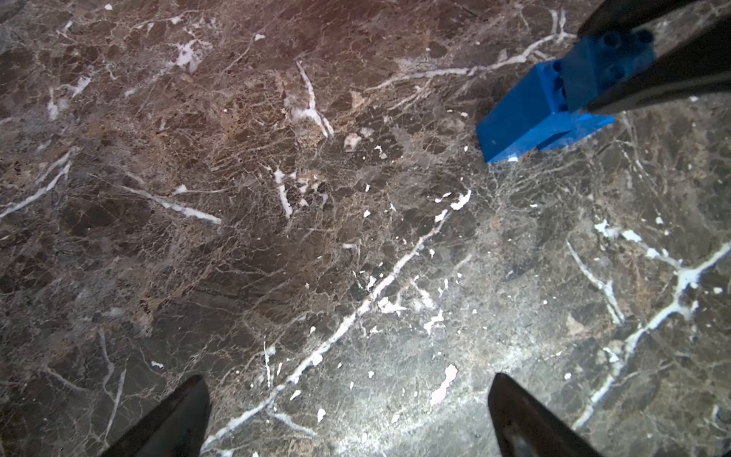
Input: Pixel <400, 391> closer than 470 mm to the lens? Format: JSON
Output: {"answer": true}
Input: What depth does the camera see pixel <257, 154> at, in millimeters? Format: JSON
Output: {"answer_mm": 232}
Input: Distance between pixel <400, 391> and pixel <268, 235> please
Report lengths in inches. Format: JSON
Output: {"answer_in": 5.9}
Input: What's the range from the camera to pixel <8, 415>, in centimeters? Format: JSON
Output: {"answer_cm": 18.8}
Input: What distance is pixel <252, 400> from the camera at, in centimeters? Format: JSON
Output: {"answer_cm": 20.6}
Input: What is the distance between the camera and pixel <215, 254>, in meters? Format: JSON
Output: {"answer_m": 0.218}
